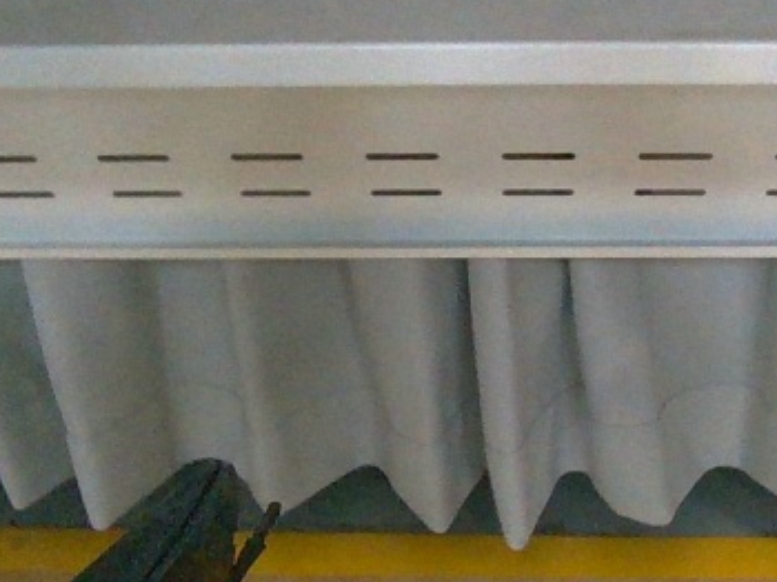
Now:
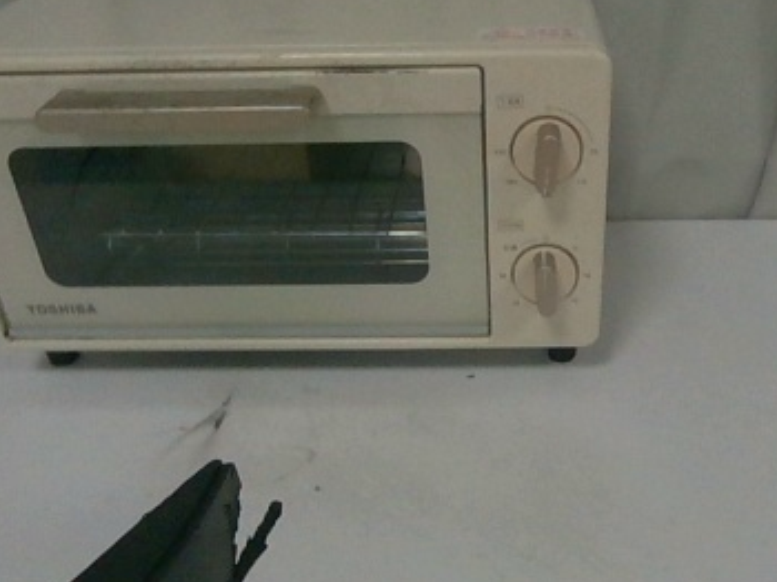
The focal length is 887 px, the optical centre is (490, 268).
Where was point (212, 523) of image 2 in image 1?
on the gripper
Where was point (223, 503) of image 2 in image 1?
on the gripper
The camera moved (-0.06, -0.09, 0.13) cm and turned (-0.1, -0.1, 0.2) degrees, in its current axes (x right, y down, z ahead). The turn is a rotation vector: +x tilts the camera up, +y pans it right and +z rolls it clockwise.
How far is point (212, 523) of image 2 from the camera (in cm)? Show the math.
Match in image 1: it moves with the camera, so can't triangulate
Estimated depth ≈ 9.2 cm
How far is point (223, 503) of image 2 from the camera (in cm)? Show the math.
Match in image 1: it moves with the camera, so can't triangulate
Estimated depth ≈ 9.6 cm
